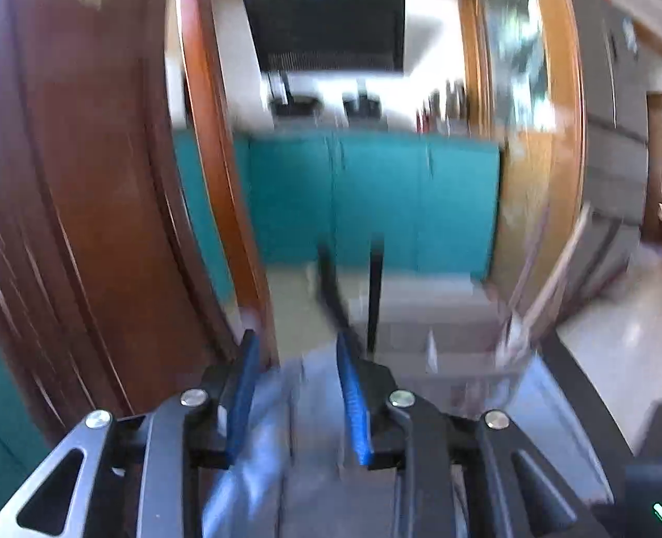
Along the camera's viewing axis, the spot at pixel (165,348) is 18.1 cm out.
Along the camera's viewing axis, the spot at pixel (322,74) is 171.7 cm out.
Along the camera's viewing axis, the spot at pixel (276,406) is 33.1 cm out.
